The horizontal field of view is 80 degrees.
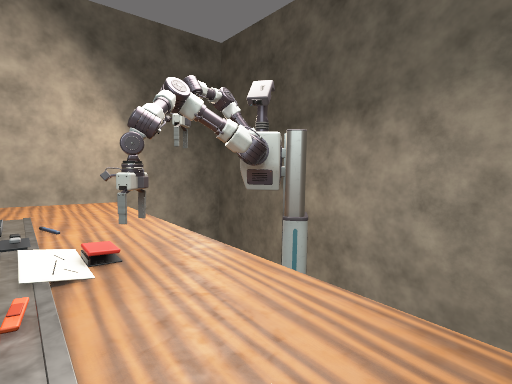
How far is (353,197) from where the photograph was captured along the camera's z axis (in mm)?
2241

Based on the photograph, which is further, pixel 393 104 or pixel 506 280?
pixel 393 104

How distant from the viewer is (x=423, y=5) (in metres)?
1.823

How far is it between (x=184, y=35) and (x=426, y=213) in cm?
295.4

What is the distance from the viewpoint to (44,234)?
1.210 metres

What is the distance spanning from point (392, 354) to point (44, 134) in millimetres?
3019

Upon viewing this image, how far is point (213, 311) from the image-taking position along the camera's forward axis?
592 mm

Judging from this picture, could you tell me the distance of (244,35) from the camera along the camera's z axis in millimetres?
3221

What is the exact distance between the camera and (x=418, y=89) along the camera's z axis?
1.860 m

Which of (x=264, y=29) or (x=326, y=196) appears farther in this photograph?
(x=264, y=29)

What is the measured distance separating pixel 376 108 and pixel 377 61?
315 millimetres

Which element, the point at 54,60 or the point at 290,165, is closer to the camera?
the point at 290,165

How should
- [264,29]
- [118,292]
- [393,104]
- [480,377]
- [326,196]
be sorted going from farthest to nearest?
[264,29], [326,196], [393,104], [118,292], [480,377]

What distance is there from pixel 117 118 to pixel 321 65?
6.418ft

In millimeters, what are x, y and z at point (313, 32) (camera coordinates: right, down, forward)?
(472, -1308, 2489)

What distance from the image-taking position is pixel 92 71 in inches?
109.33

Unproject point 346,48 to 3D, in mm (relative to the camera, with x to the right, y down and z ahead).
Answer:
(671, -1063, 2249)

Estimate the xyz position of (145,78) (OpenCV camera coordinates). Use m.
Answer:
(-1.119, -1.149, 3.072)

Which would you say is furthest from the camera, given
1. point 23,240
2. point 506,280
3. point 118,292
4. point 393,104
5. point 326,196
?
point 326,196

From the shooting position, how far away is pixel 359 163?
219.4cm

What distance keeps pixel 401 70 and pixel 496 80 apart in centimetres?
52.7

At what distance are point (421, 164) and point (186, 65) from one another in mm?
2611

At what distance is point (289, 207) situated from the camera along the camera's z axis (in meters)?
1.346
